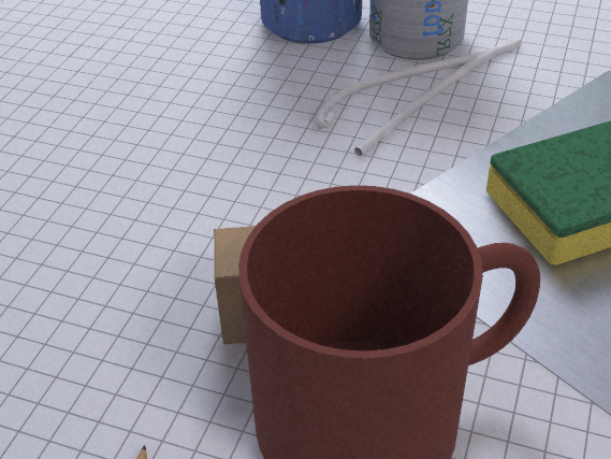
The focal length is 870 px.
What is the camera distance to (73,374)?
0.401 m

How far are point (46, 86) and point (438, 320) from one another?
341mm

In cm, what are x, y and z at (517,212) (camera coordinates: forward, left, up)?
(46.0, -11.1, 0.9)

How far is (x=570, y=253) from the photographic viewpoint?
1.443ft

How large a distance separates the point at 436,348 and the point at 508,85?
0.320 metres

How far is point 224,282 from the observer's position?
383 millimetres

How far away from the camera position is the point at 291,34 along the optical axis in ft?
1.980

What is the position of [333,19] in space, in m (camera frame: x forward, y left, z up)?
(0.597, -0.019, 0.143)

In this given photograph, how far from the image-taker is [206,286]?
44.1 cm

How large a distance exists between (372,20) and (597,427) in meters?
0.327

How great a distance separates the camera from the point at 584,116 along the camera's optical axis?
1.766 ft

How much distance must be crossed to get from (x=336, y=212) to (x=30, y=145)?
260 millimetres

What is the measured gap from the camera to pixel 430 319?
372 mm

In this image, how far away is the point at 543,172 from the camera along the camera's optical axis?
0.458 metres

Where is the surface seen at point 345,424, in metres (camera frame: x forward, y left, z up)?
(0.308, -0.014, -0.069)

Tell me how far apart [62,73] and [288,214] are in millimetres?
314

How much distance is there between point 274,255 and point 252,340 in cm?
4.5

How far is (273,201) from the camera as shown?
0.488 m
